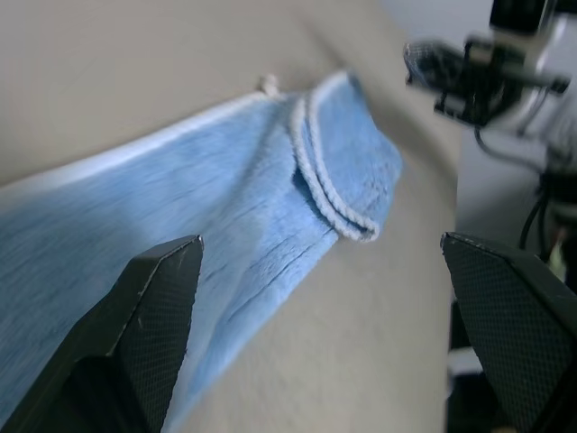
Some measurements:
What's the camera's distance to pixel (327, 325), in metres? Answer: 0.199 metres
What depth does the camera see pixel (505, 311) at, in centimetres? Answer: 7.4 centimetres
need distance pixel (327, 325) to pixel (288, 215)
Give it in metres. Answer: 0.066 metres
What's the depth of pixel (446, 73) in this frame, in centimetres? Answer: 24.9 centimetres
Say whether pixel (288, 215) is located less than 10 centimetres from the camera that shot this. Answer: no
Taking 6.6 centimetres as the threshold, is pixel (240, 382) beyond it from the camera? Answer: yes
